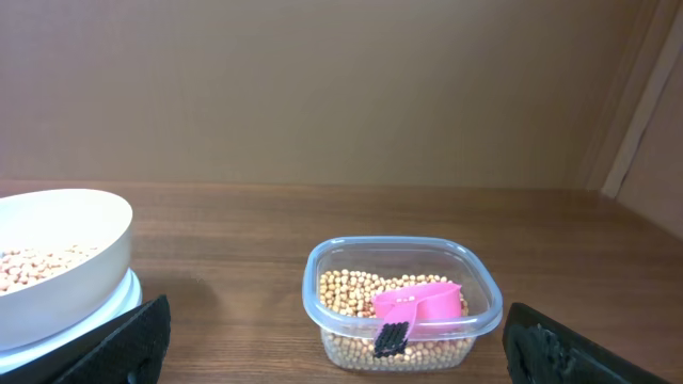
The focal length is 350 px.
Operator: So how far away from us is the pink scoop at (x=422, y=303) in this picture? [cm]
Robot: Somewhere near 26.2 cm.
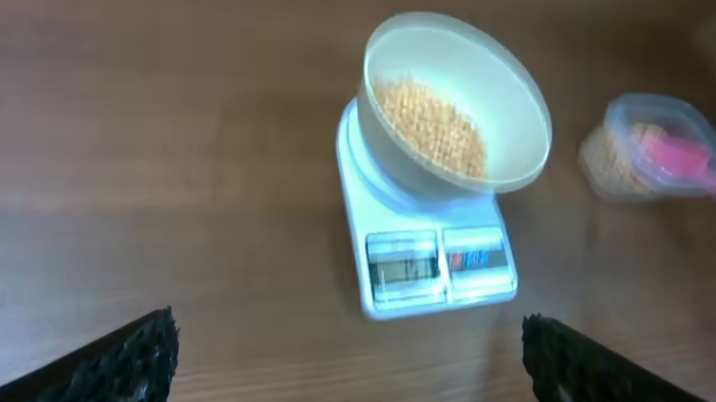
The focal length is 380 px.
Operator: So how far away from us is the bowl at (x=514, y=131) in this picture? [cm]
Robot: Somewhere near 34.0 cm.
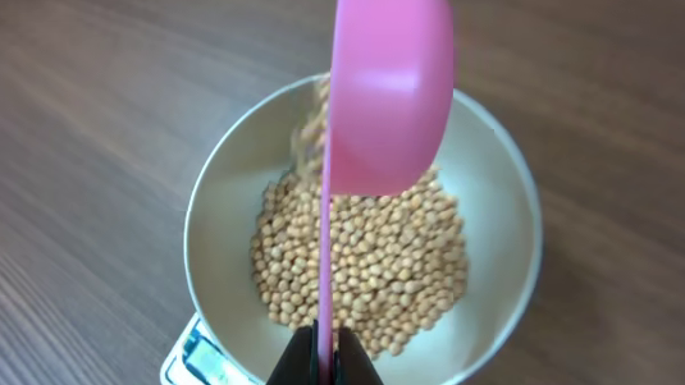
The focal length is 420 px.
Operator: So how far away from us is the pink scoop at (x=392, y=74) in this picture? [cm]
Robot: Somewhere near 9.8 cm.
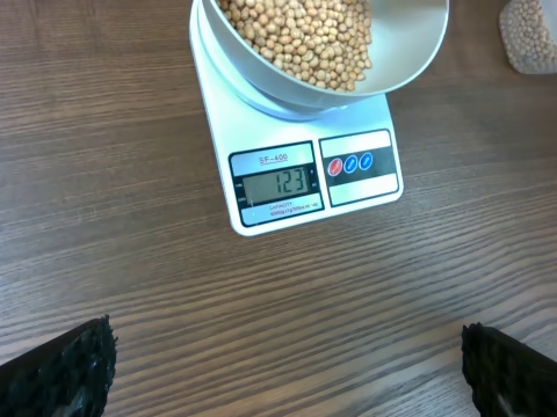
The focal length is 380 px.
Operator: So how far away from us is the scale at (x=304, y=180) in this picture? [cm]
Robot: Somewhere near 29.3 cm.
